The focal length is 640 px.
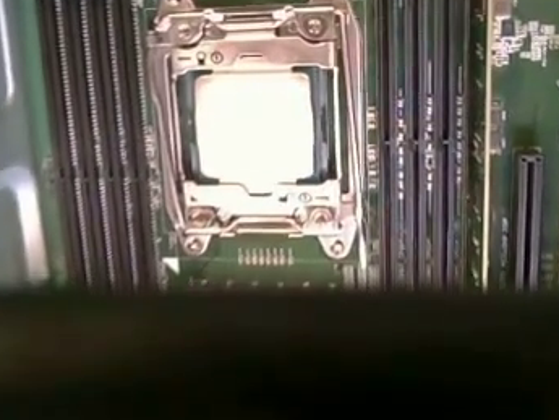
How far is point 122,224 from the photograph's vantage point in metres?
0.255

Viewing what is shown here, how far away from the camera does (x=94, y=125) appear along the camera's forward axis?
0.804 ft

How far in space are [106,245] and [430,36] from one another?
0.486ft

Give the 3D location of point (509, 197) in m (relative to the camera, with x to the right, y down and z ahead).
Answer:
(0.083, -0.005, 0.229)

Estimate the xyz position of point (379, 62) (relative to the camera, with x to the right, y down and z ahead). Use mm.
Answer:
(35, -52, 220)

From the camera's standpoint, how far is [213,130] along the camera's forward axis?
0.759ft

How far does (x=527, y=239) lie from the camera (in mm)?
230

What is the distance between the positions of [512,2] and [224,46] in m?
0.100

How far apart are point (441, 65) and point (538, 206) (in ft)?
0.198

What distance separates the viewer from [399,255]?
9.50 inches

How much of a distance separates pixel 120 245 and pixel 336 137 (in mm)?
97

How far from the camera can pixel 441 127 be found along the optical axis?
0.731 ft

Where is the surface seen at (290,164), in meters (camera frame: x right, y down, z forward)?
(0.004, -0.017, 0.231)

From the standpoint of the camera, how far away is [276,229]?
0.800 ft

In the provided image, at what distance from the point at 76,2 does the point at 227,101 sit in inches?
2.61

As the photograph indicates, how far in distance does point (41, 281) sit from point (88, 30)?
0.107m

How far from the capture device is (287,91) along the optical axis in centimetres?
22.3

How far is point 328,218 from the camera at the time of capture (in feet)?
0.782
